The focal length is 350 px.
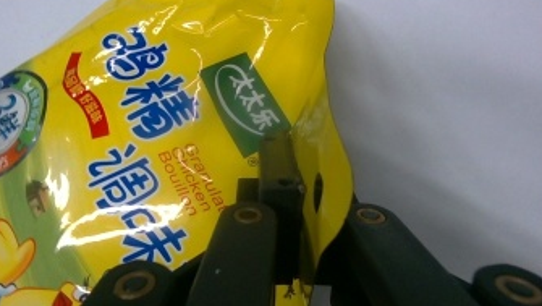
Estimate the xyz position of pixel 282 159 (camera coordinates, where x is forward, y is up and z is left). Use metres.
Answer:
(0.087, -0.002, -0.003)

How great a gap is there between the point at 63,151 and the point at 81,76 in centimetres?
2.1

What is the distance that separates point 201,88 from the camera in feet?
0.309

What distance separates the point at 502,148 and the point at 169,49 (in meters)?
0.107

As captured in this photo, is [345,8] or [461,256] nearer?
[461,256]

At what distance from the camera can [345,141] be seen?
0.122 metres

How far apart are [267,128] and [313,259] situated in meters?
0.036

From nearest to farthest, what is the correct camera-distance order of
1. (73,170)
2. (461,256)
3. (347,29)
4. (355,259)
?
(355,259), (73,170), (461,256), (347,29)

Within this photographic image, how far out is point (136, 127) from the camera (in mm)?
91

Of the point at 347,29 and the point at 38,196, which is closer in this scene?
the point at 38,196

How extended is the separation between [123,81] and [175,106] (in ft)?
0.053

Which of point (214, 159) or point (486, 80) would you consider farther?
point (486, 80)

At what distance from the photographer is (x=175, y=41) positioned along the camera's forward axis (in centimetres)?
9.6

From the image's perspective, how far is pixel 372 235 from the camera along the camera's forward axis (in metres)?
0.069

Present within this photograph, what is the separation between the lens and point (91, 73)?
9.3 centimetres

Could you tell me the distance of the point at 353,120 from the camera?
0.123 m

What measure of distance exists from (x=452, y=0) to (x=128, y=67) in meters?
0.115

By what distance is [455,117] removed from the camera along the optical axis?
11.9 centimetres

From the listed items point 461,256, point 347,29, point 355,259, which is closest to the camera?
point 355,259

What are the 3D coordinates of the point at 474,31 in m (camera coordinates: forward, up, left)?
(0.125, 0.042, -0.071)

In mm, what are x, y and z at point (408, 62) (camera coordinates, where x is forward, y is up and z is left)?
(125, 32, -48)

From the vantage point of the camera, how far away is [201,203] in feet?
0.292

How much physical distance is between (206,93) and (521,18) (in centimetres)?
11.2
